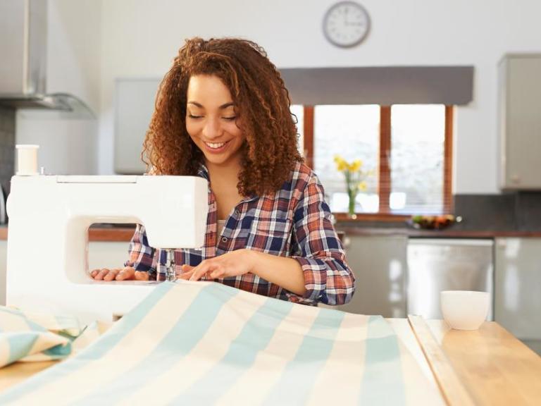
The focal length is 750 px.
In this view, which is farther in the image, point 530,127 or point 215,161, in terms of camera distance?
point 530,127

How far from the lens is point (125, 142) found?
5.04 meters

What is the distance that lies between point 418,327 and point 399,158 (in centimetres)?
419

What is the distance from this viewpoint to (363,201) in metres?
5.31

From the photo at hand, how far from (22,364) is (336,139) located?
455 cm

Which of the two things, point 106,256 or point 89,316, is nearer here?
point 89,316

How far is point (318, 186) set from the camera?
5.91ft

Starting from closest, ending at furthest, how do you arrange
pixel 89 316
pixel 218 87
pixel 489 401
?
pixel 489 401, pixel 89 316, pixel 218 87

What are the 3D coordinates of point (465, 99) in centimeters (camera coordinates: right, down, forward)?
(132, -70, 508)

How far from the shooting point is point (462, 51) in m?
5.15

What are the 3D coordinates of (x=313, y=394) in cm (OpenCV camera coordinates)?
(4, 20, 76)

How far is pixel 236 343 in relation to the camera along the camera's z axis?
0.95 meters

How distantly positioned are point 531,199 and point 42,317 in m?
4.59

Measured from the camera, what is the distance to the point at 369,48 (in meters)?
5.22

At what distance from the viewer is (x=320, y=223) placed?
173 centimetres

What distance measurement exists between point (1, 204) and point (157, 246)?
3.09 metres

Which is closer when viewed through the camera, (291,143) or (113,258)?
(291,143)

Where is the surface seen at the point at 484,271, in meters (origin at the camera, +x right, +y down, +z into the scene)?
(1.31, 0.42, 4.60)

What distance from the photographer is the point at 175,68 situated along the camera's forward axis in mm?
1786

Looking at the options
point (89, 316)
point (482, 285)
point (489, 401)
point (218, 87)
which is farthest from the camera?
point (482, 285)

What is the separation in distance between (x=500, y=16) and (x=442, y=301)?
4.33m

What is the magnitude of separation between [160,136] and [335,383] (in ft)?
3.73

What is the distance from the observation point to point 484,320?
127 centimetres
